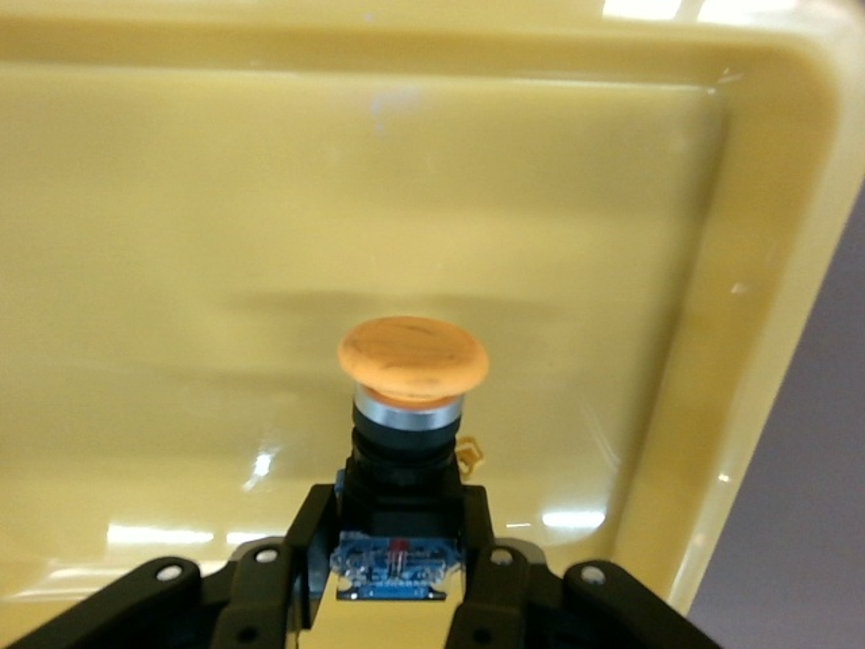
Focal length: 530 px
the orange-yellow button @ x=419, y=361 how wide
3.8 cm
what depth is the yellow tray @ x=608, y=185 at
16.4 cm
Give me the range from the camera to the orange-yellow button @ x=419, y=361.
13.0 cm
